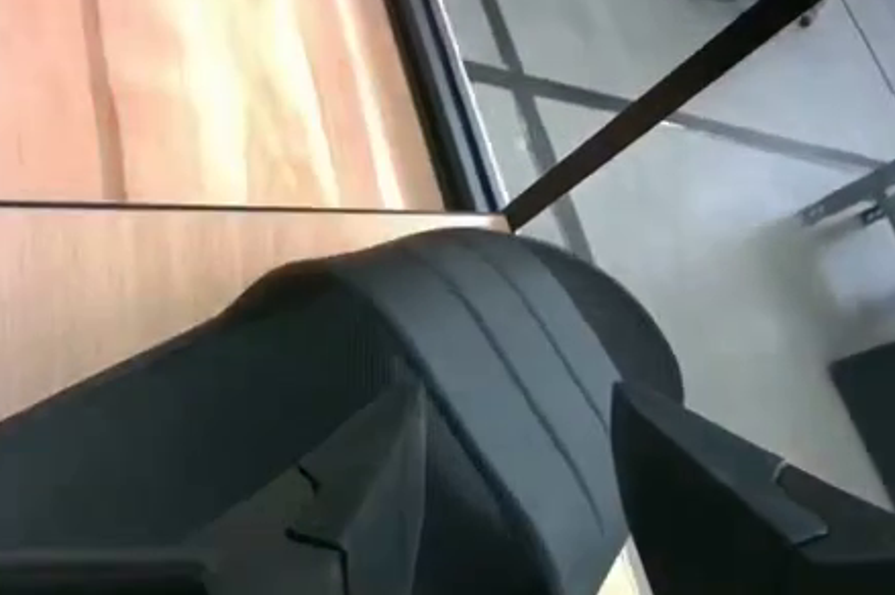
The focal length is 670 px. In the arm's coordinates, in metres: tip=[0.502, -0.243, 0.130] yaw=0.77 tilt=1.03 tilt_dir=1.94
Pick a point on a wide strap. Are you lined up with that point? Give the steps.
Wide strap: at (524, 439)
Spot straight below the gripper: (268, 538)
Offset right in the image ≈ 0.020 m
Offset up in the image ≈ 0.007 m
Image right, in the arm's axes = (cos(yaw), sin(yaw)) = (cos(0.77), sin(0.77)) = (0.718, 0.696)
Image up, in the arm's axes = (-sin(yaw), cos(yaw)) = (-0.696, 0.718)
Move = offset right × image right + offset up × image up = 0.020 × (0.718, 0.696) + 0.007 × (-0.696, 0.718) = (0.009, 0.019) m
Target = tip + move = (0.502, -0.243) + (0.009, 0.019) = (0.511, -0.224) m
Length of the move = √(0.009² + 0.019²) = 0.021 m
Lined up (within 0.02 m)? 0.021 ≥ 0.02, so no
